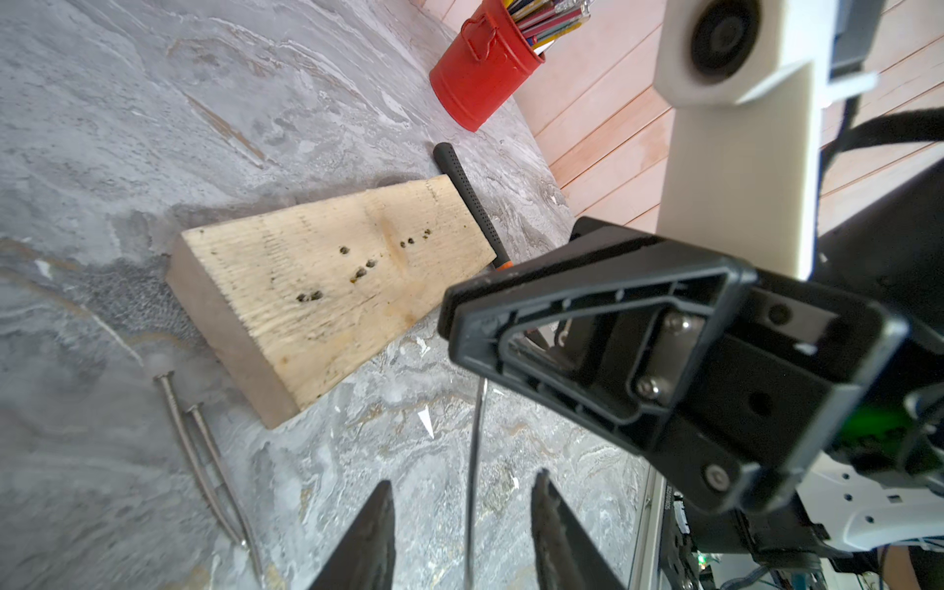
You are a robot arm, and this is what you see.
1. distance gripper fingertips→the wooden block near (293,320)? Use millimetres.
95
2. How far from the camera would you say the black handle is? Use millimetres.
338
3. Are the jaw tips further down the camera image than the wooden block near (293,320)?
yes
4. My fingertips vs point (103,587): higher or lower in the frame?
higher
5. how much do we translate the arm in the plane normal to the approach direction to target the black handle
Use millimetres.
left 20; up 61
